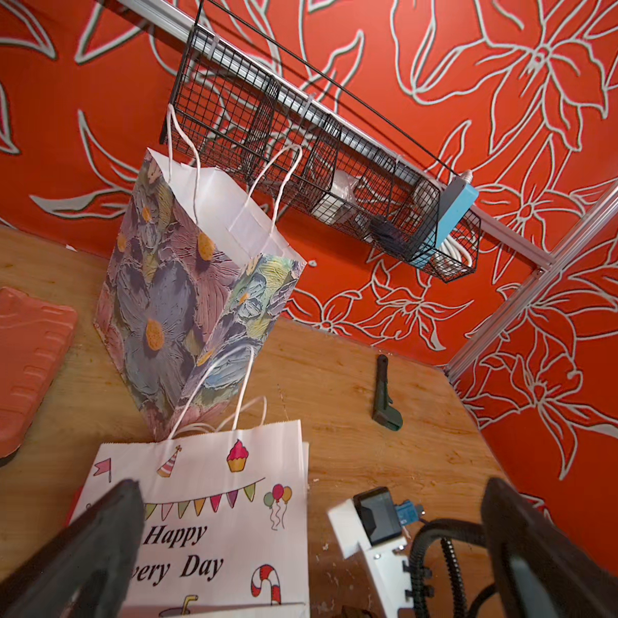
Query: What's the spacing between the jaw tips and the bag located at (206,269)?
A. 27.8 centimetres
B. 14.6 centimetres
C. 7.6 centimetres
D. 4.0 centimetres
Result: A
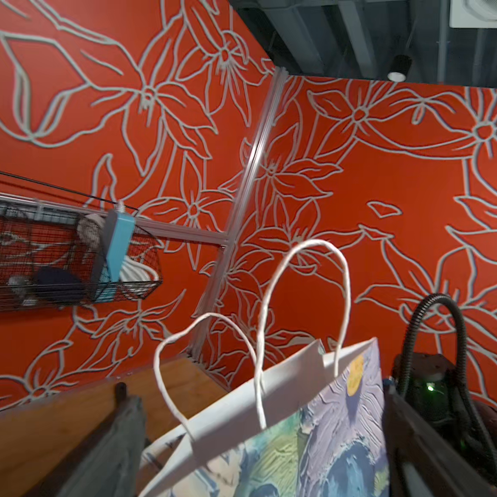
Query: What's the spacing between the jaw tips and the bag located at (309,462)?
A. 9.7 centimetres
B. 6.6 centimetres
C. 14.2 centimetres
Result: A
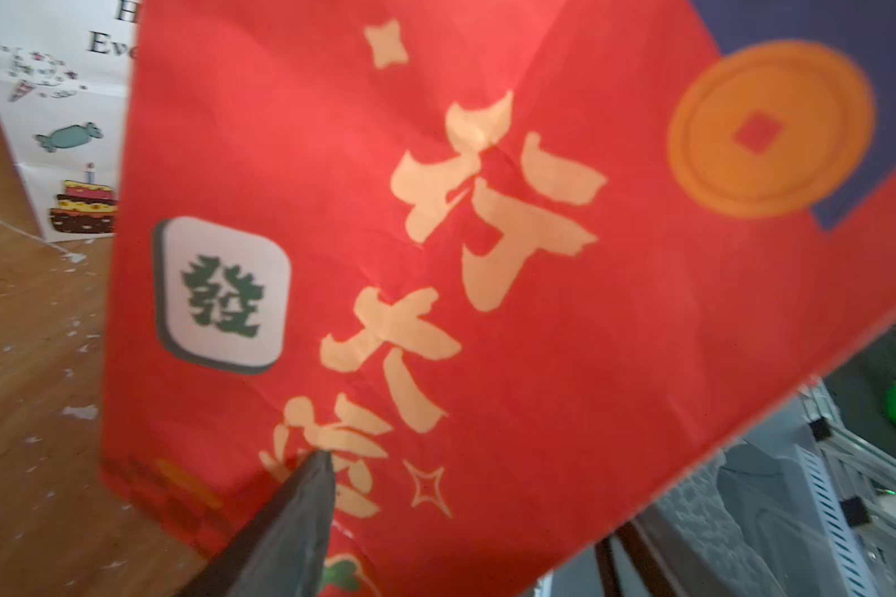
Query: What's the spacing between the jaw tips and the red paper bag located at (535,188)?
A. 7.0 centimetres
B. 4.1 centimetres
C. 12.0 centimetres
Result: A
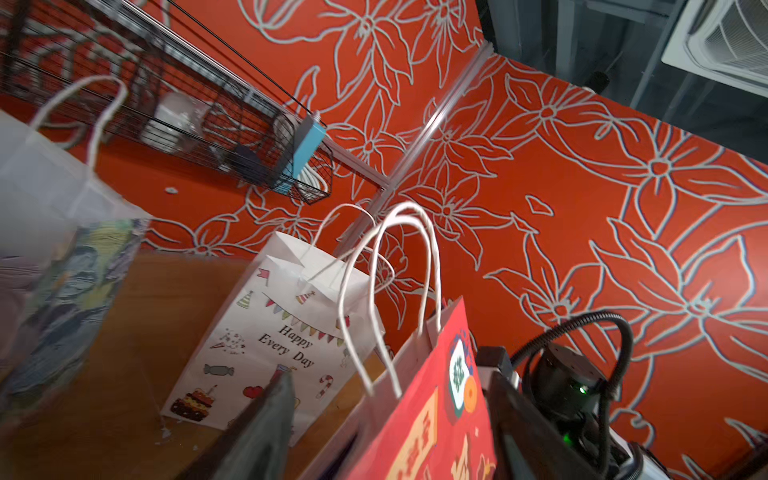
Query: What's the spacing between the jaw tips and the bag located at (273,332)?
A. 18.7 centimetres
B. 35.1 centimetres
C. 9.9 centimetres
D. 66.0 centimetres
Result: B
